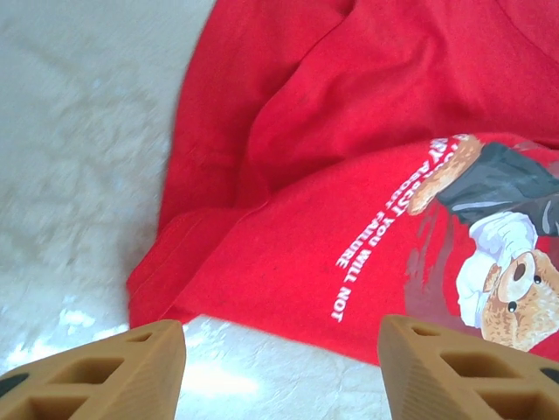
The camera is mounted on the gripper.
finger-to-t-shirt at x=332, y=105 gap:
13.9 cm
